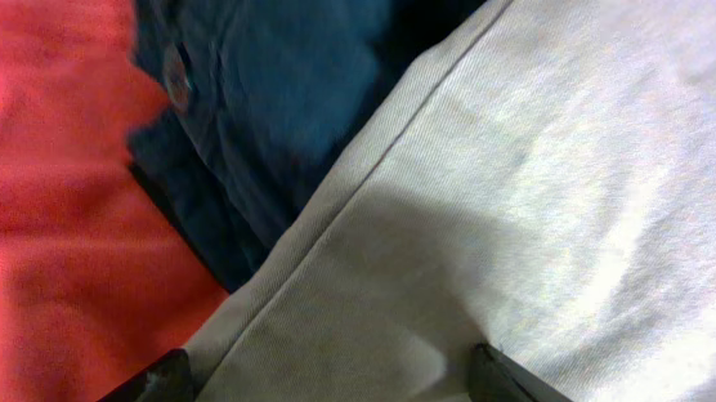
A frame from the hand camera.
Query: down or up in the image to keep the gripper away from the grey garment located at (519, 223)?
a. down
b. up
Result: a
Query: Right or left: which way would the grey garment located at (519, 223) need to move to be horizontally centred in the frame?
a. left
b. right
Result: a
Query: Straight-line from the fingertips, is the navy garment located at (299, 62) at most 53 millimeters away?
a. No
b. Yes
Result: a
